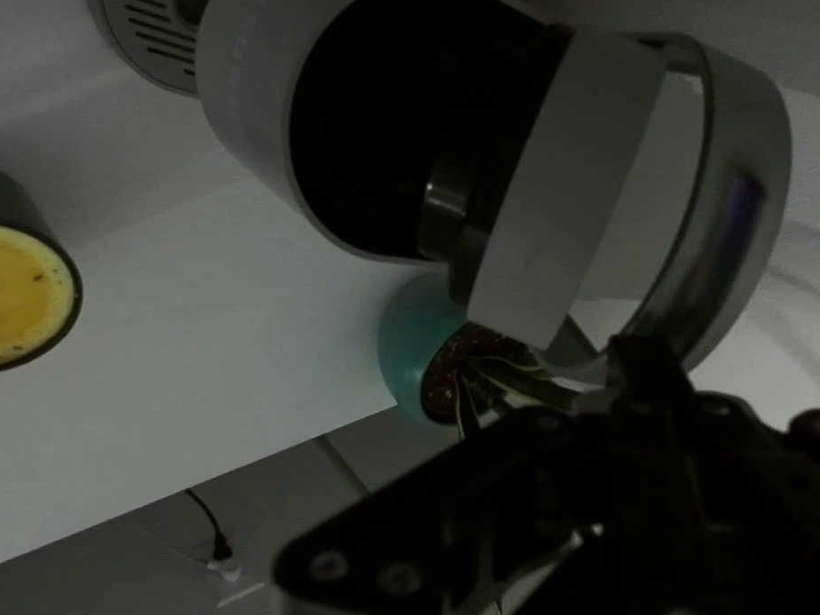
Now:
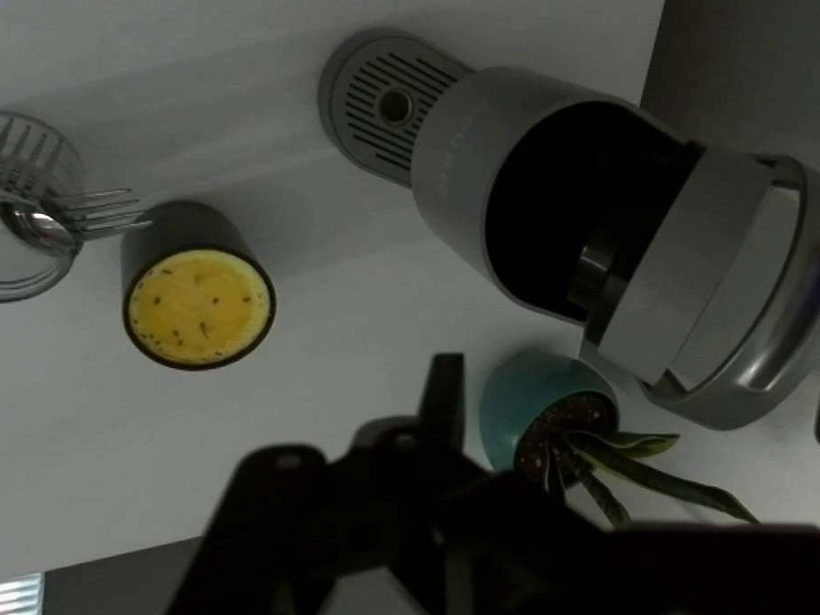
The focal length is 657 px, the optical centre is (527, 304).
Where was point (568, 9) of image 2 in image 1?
out of view
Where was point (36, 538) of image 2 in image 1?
out of view
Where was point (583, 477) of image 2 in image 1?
[495, 405]
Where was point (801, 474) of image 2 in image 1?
[718, 362]
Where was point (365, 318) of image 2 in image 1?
[221, 268]
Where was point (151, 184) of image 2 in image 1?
out of view
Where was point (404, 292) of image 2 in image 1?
[262, 232]
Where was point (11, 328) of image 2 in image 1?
out of view
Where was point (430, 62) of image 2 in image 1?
out of view
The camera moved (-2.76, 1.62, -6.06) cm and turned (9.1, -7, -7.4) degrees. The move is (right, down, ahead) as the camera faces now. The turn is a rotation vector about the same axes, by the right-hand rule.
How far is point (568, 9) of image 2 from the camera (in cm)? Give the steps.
Same point in image 1: out of view, so can't triangulate
Depth ≈ 57.6 cm
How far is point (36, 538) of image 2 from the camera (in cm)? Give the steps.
Same point in image 1: out of view, so can't triangulate
Depth ≈ 54.0 cm
